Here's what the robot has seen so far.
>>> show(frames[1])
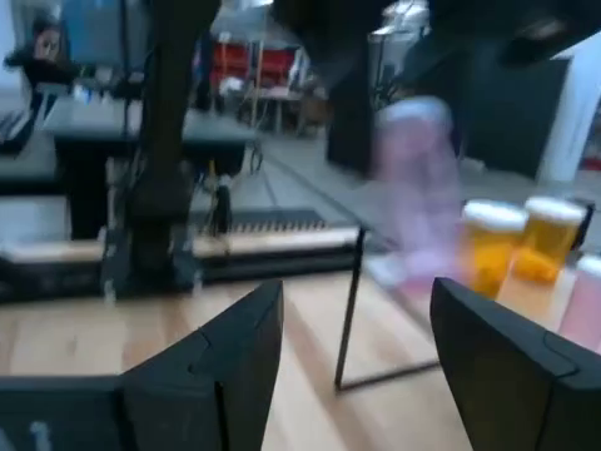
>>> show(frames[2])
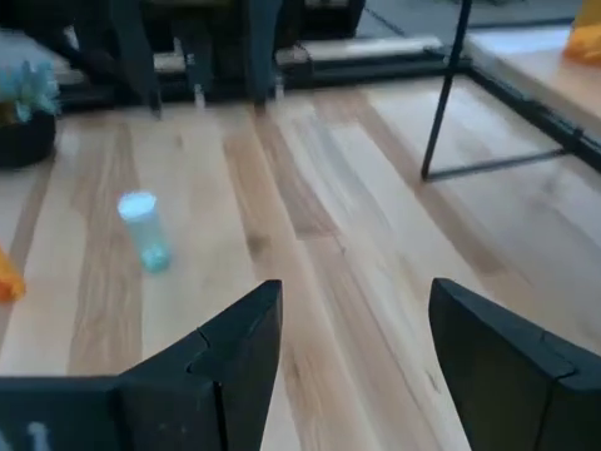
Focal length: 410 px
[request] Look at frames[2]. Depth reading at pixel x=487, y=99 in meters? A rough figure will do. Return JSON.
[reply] {"estimate_m": 0.58}
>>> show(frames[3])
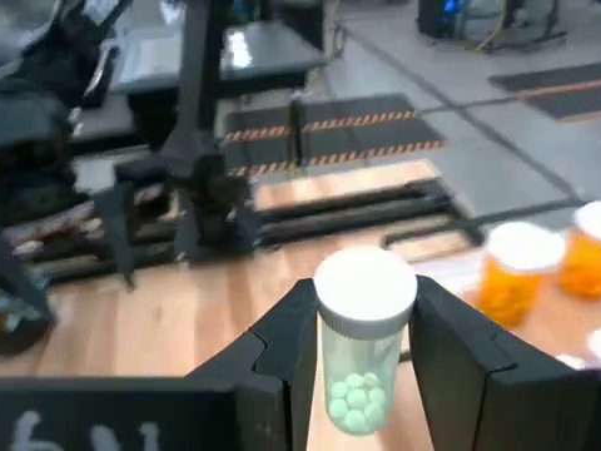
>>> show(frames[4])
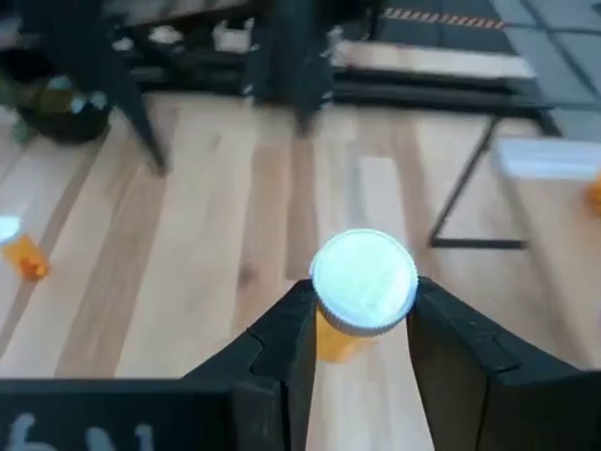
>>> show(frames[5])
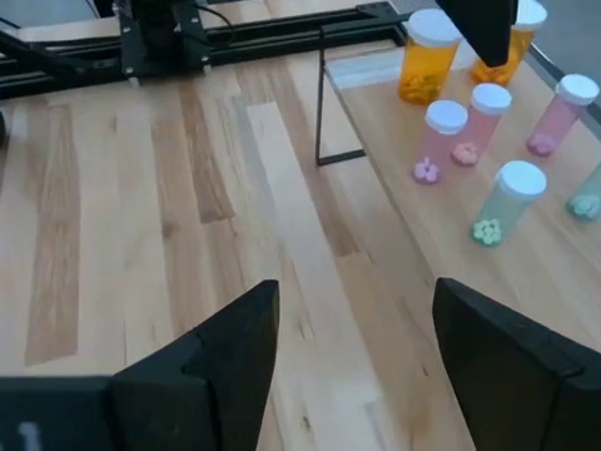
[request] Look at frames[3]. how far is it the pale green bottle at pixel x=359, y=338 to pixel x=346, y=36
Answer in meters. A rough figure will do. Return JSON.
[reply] {"estimate_m": 5.11}
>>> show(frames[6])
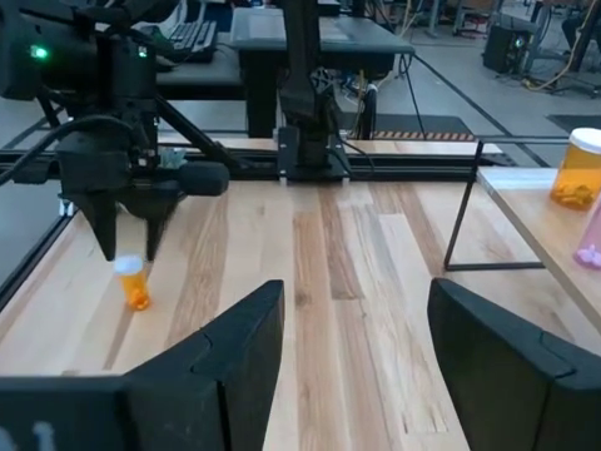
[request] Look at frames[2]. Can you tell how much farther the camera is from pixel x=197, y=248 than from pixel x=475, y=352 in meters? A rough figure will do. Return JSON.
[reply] {"estimate_m": 0.27}
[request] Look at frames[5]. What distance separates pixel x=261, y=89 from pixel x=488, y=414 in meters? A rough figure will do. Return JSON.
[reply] {"estimate_m": 0.58}
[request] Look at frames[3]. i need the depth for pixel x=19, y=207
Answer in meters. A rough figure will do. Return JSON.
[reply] {"estimate_m": 0.29}
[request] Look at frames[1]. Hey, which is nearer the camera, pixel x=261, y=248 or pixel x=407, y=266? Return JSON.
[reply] {"estimate": "pixel x=407, y=266"}
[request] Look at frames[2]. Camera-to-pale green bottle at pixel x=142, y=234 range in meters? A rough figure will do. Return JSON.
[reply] {"estimate_m": 0.30}
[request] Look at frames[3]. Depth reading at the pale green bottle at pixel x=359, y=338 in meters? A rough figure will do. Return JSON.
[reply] {"estimate_m": 0.10}
